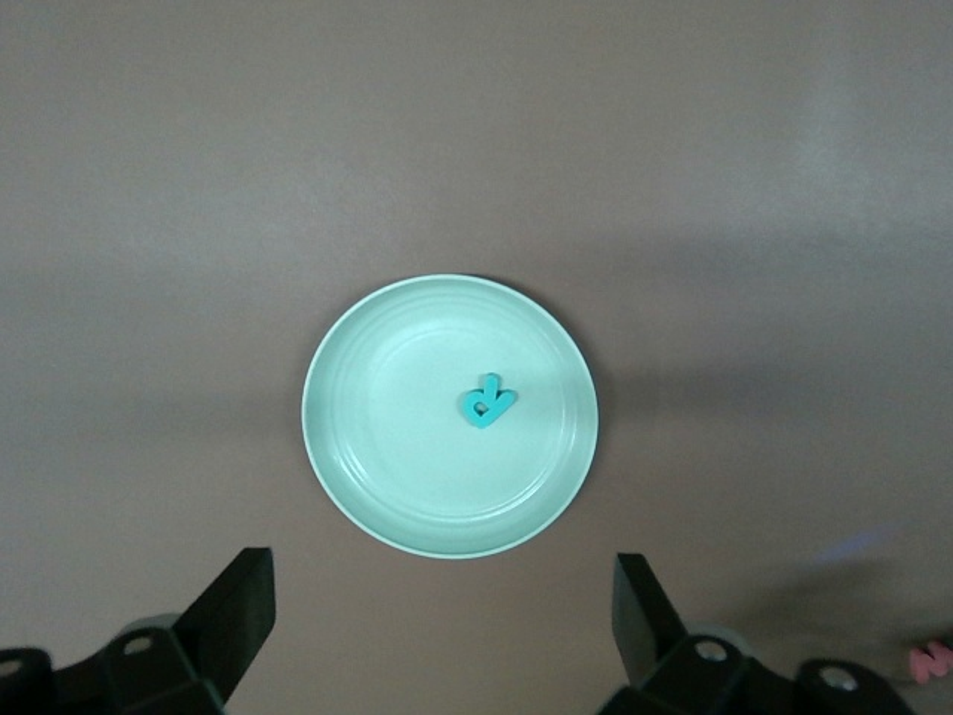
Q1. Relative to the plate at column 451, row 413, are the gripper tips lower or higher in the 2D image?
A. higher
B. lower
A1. B

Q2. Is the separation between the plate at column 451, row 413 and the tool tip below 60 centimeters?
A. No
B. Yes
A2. B

